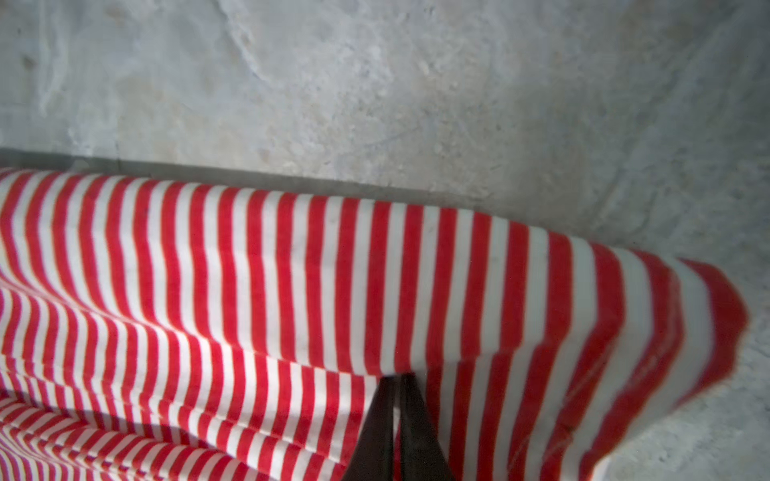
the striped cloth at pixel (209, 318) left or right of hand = left
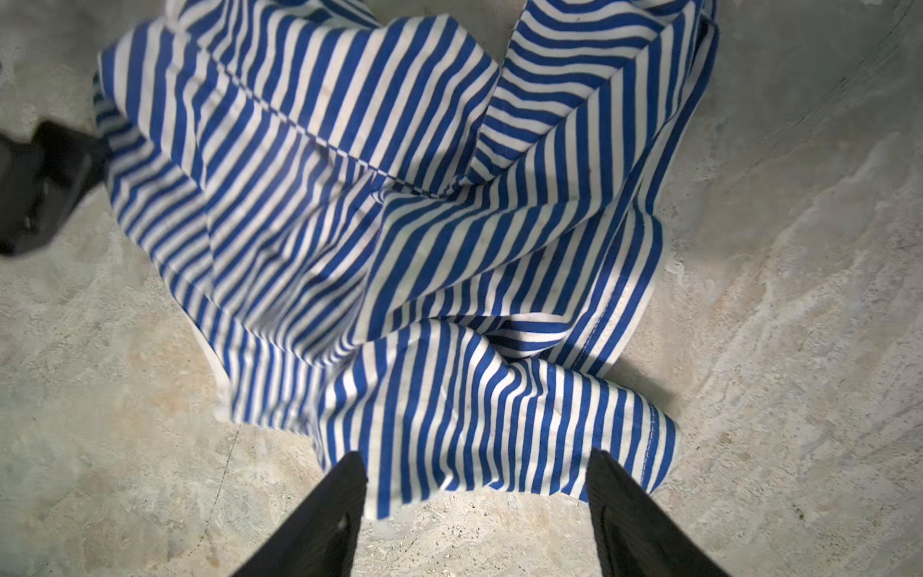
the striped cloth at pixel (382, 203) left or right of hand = left
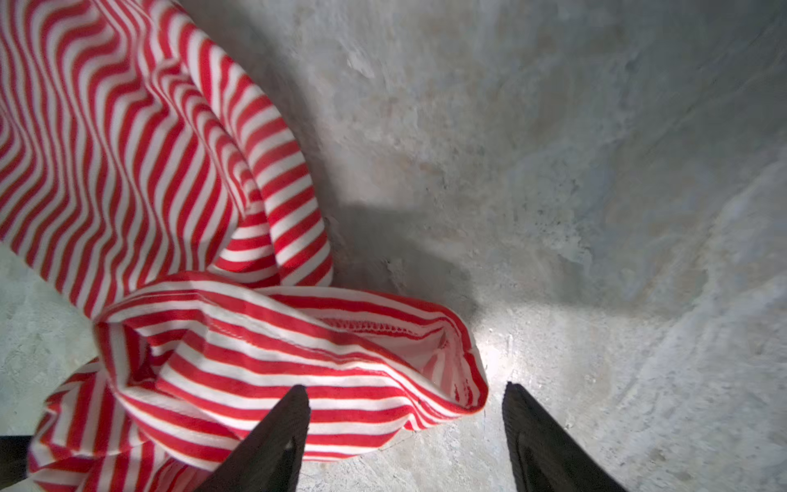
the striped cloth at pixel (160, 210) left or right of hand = left
